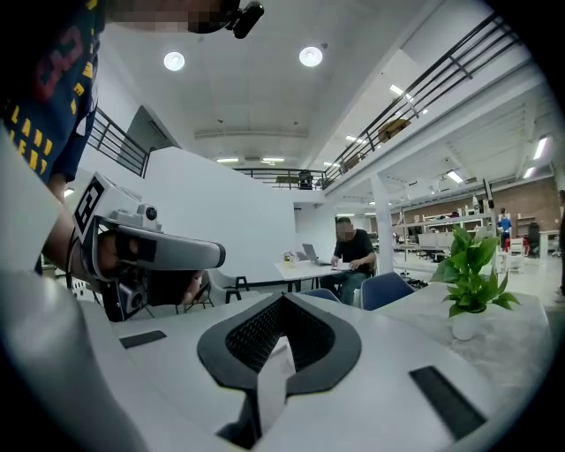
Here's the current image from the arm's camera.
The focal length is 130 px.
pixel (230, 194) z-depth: 2.85 m
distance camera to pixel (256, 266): 2.88 m
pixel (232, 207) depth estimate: 2.84 m
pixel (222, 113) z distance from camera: 4.23 m
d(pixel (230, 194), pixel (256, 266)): 1.72 m
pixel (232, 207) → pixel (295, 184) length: 3.21 m
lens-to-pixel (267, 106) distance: 4.25 m
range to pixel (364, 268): 1.45 m
